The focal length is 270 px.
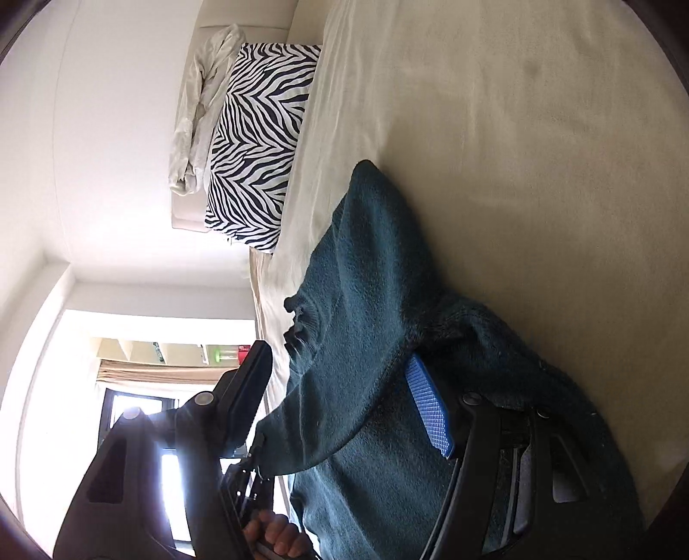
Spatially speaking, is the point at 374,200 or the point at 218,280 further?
the point at 218,280

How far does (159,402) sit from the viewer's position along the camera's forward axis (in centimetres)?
191.1

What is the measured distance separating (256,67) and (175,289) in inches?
76.74

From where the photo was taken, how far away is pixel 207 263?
1897 millimetres

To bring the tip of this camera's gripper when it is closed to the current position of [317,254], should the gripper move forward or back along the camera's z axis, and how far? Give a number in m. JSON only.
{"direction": "forward", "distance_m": 0.122}

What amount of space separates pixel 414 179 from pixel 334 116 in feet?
0.623

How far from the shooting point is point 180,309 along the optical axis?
1.780 metres

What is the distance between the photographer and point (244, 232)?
2.219ft

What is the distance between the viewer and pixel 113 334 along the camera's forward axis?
5.276ft

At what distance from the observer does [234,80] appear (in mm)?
473

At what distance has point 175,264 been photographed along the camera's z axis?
181.8cm

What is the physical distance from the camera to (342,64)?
0.242 metres

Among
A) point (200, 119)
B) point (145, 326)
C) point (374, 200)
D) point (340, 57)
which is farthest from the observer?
point (145, 326)

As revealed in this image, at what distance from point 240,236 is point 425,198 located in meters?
0.645

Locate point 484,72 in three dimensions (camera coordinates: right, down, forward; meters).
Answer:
(0.068, -0.095, 0.081)

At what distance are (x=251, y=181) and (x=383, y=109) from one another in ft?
1.593

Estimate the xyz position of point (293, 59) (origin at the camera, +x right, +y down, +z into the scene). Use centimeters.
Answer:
(-8.9, -43.7, 39.6)

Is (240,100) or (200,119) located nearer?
(240,100)

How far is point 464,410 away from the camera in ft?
0.221

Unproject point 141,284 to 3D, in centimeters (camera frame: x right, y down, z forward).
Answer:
(-165.8, 5.1, 181.7)

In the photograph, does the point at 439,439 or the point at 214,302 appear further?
the point at 214,302

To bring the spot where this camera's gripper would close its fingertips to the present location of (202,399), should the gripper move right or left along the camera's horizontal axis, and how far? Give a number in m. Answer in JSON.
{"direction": "left", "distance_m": 0.046}

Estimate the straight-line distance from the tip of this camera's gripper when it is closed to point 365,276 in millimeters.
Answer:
46

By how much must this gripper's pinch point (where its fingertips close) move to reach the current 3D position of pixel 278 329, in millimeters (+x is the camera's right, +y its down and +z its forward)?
(-125, 71, 417)

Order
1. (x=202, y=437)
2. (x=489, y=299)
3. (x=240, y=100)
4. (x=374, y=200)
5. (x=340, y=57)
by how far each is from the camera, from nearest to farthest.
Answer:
(x=202, y=437), (x=489, y=299), (x=374, y=200), (x=340, y=57), (x=240, y=100)

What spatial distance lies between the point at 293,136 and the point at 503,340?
550 mm

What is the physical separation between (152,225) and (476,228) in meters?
2.048
